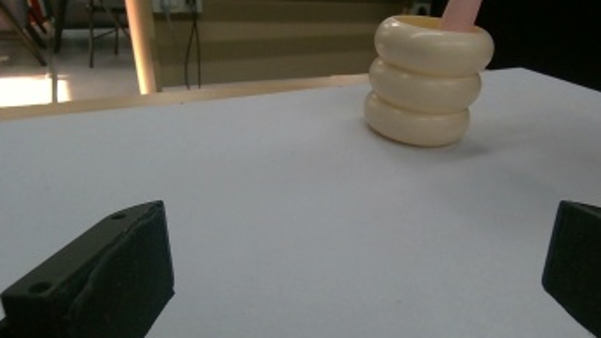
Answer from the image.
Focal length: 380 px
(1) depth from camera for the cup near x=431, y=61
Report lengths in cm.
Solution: Roughly 30.4cm
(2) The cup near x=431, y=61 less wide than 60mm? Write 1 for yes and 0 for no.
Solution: 0
